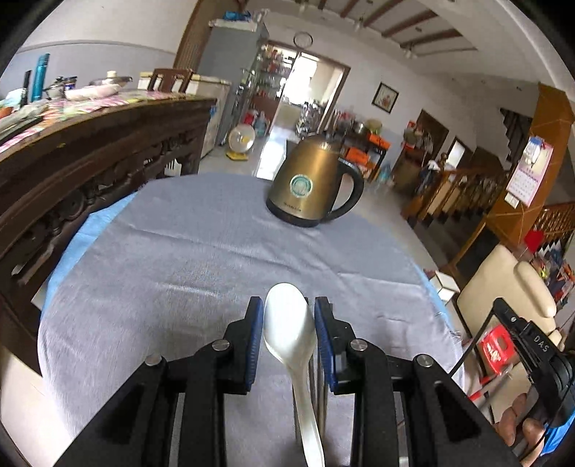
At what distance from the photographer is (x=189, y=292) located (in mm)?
294

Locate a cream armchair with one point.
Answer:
(505, 291)

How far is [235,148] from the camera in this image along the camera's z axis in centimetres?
246.5

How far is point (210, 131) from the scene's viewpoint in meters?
2.120

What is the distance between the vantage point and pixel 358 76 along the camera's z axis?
3.522 meters

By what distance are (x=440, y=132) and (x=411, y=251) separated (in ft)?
12.716

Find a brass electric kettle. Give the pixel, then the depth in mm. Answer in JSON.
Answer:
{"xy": [310, 186], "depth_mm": 497}

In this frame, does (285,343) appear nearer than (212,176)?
Yes

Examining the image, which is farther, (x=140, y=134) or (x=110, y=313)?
(x=140, y=134)

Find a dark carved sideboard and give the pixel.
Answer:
(87, 157)

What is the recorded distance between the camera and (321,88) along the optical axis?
12.904 feet

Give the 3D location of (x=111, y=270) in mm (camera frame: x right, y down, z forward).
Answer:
(-267, 51, 258)

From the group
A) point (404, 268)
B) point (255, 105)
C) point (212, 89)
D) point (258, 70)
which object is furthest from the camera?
point (255, 105)

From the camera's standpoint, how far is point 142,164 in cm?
46.4

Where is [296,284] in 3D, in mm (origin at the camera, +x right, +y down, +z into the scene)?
(16, 89, 382)

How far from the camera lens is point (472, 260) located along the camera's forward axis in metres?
1.719

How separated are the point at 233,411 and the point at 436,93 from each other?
5.815 metres

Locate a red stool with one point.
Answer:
[495, 347]

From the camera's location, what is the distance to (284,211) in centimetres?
53.1

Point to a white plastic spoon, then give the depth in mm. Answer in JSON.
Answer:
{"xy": [290, 327], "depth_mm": 116}

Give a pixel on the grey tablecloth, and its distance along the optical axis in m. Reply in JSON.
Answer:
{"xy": [185, 266], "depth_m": 0.327}

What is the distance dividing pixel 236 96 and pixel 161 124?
7.942 feet

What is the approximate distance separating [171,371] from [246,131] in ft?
8.705
